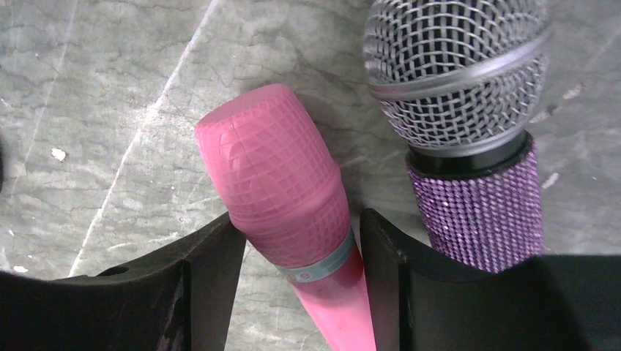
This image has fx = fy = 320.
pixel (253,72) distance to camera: 127 mm
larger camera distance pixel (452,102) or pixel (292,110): pixel (292,110)
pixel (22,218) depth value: 171 mm
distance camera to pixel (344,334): 142 mm
